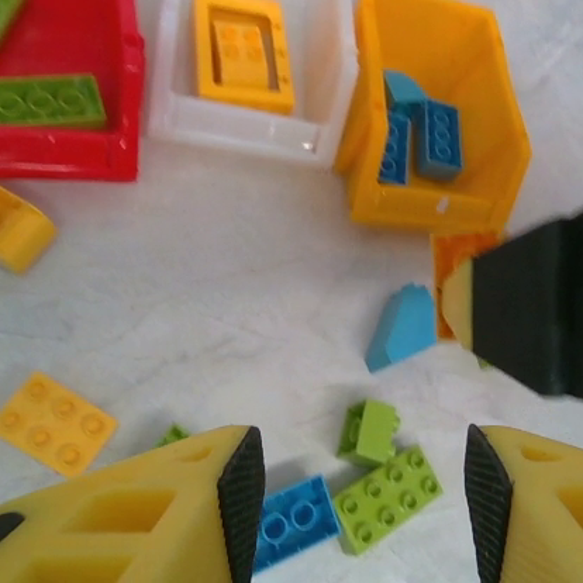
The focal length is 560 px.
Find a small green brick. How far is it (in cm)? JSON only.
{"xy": [372, 431], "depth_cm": 30.7}
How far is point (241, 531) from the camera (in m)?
0.08
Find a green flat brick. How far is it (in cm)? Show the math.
Pixel: (390, 499)
Opposite edges: (341, 529), (431, 469)
Size in pixels = √((431 - 341)² + (529 - 469)²) = 108 px
True size ≈ 6.3 cm
Distance from the camera = focal length · true size / size in pixels = 560 · 6.3 / 108 = 32.7 cm
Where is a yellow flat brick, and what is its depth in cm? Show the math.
Pixel: (52, 421)
Opposite edges: (10, 398), (97, 453)
Size in pixels = √((97 - 10)² + (453 - 398)²) = 103 px
True size ≈ 4.8 cm
Distance from the camera = focal length · true size / size in pixels = 560 · 4.8 / 103 = 26.1 cm
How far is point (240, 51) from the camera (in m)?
0.37
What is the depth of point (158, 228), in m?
0.34
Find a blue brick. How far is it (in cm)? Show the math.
Pixel: (292, 520)
Opposite edges: (272, 492), (301, 551)
Size in pixels = √((301 - 272)² + (551 - 492)²) = 66 px
True size ≈ 3.2 cm
Distance from the camera = focal length · true size / size in pixels = 560 · 3.2 / 66 = 27.2 cm
